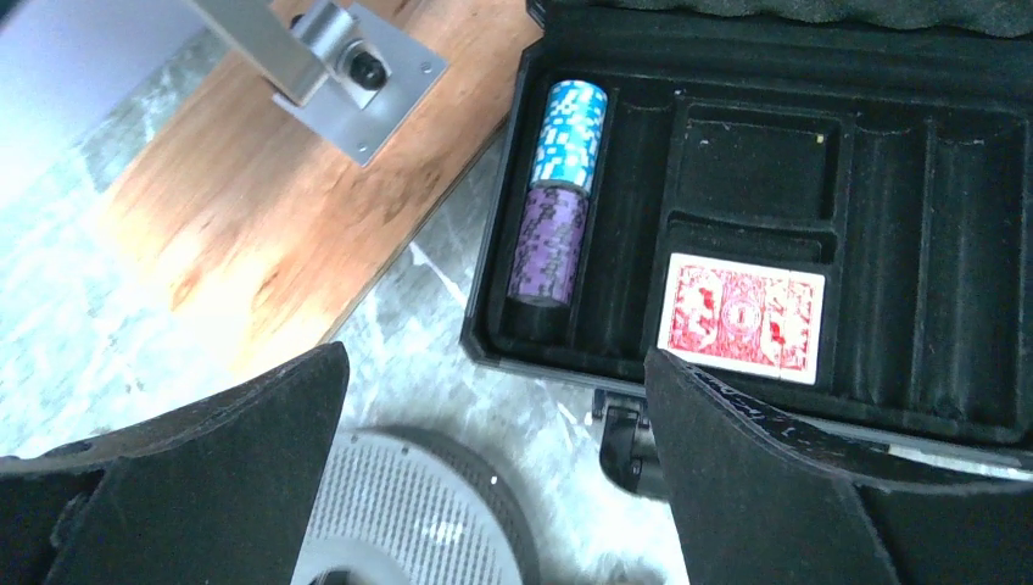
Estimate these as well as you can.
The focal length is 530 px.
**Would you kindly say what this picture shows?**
It shows an open black case holding some poker chips and red-backed cards, seen from above with two dark gripper fingers in the foreground.

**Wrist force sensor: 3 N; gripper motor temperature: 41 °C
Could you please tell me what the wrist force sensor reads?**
It reads 3 N.

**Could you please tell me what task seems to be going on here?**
The gripper seems to be packing or unpacking a poker set in its case.

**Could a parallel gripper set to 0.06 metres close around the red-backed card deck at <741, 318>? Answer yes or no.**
No

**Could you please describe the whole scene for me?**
An open black case with moulded slots lies on a grey, marbled-looking surface, holding blue and purple chips in one slot and red-backed cards in another. To its left are a wooden board with a metal bracket and a round grey object with a perforated-looking top. Two dark gripper fingers reach in from the bottom of the view.

